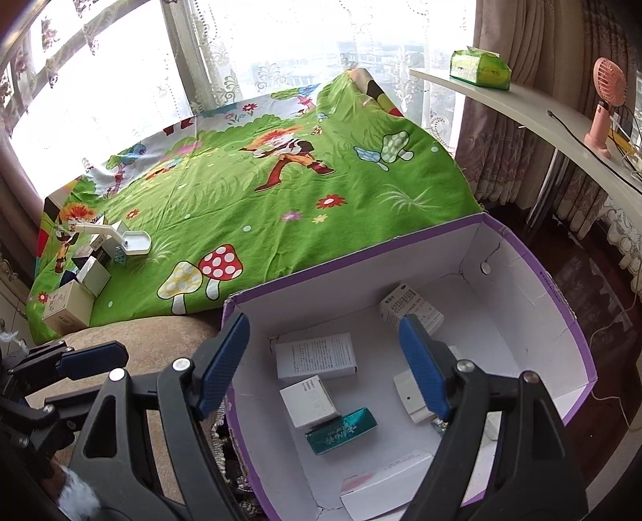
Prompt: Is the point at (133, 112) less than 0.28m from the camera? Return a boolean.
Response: False

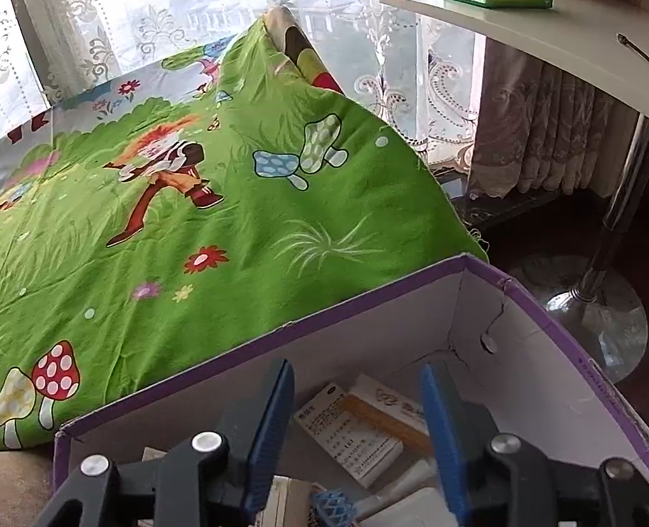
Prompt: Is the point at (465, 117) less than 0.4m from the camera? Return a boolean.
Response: False

